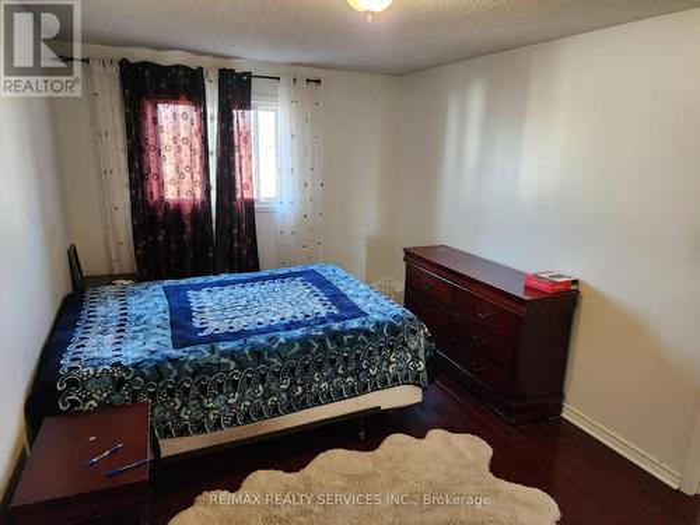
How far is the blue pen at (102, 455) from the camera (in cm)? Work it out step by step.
Edge pixels: (86, 465), (122, 443)
Actual span across the view ≈ 14.6 cm
Apparent span = √((122 − 86)² + (465 − 443)²) = 42 px
Focal length ≈ 430 px
Depth = focal length × actual span / apparent span = 430 × 14.6 / 42 = 149.5 cm
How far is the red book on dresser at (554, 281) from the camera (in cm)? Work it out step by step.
Edge pixels: (523, 282), (579, 282)
Actual span across the view ≈ 33.4 cm
Apparent span = 579 − 523 = 56 px
Depth = focal length × actual span / apparent span = 430 × 33.4 / 56 = 256.5 cm
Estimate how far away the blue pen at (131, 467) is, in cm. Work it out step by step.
Edge pixels: (106, 475), (150, 459)
Actual span across the view ≈ 15.4 cm
Apparent span = √((150 − 106)² + (475 − 459)²) = 47 px
Depth = focal length × actual span / apparent span = 430 × 15.4 / 47 = 140.9 cm
